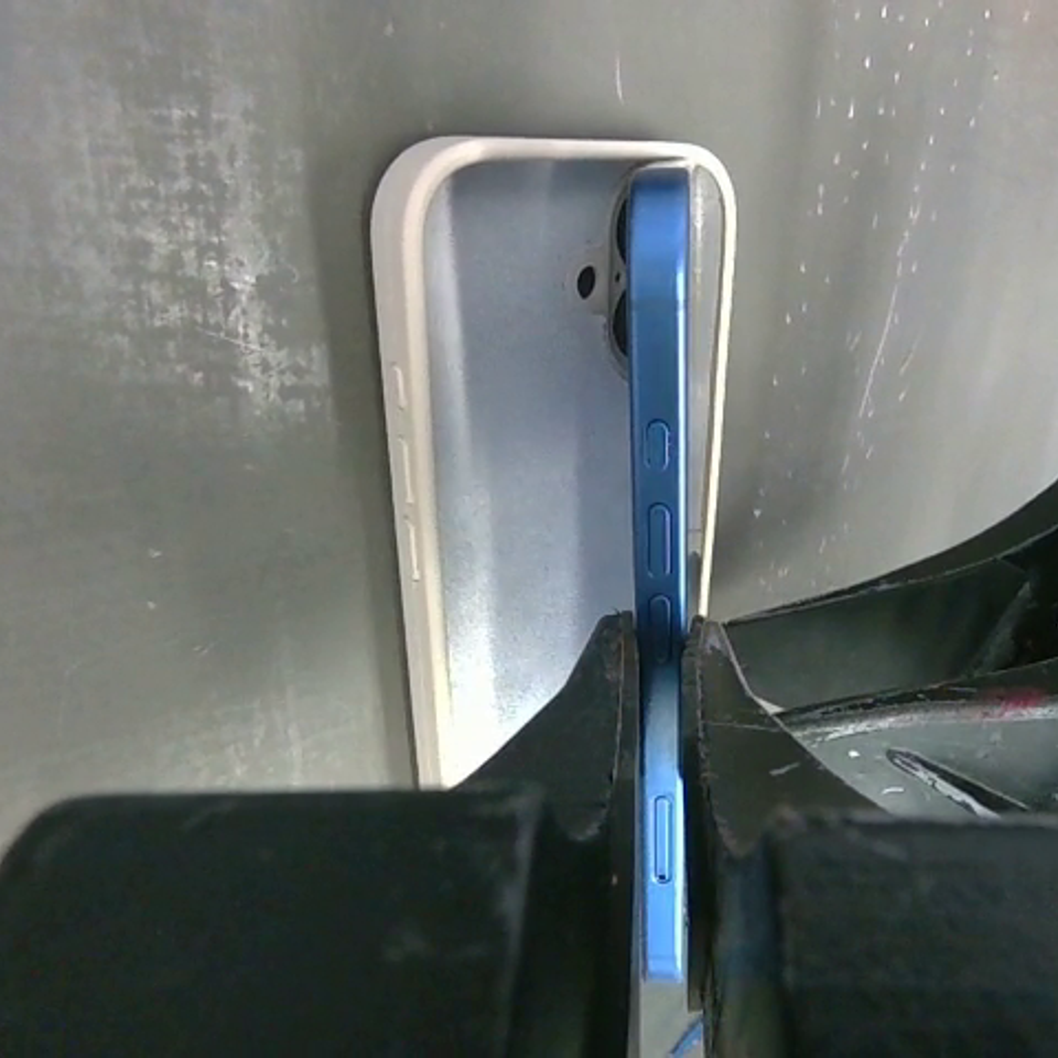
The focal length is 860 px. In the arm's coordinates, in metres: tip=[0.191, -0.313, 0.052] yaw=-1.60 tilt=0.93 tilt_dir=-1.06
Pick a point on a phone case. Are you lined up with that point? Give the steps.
Phone case: pixel (505, 441)
Where the gripper would land if lowered vertically: (513, 569)
Error right in the picture: about 0.000 m
Error up in the picture: about 0.028 m
Picture right, in the arm's axes = (cos(yaw), sin(yaw)) = (cos(-1.60), sin(-1.60)) = (-0.029, -1.000)
Picture up, in the arm's axes = (-sin(yaw), cos(yaw)) = (1.000, -0.029)
Move = error right * picture right + error up * picture up = 0.000 * (-0.029, -1.000) + 0.028 * (1.000, -0.029) = (0.028, -0.001) m
Target = tip + move = (0.191, -0.313) + (0.028, -0.001) = (0.219, -0.314) m
Distance to move = sqrt(0.028^2 + (-0.001)^2) = 0.028 m
Lined up (within 0.02 m)? 0.028 >= 0.02, so no
